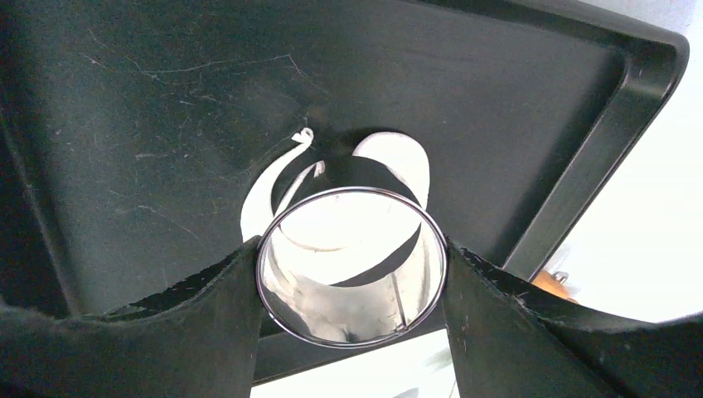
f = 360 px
Is it the spot at pixel (x=47, y=284) or the spot at pixel (x=645, y=168) that's farther from the camera?
(A) the spot at pixel (x=645, y=168)
(B) the spot at pixel (x=47, y=284)
A
The spot at pixel (x=525, y=63) closer than the spot at pixel (x=288, y=102)?
(A) No
(B) Yes
A
Say whether the spot at pixel (x=233, y=89) sits closer to the lens than the spot at pixel (x=677, y=249) does.
(A) No
(B) Yes
B
From the camera's point of view, which is nearer: the black rectangular tray @ (x=167, y=108) or the spot at pixel (x=470, y=265)?
(A) the spot at pixel (x=470, y=265)
(B) the black rectangular tray @ (x=167, y=108)
A
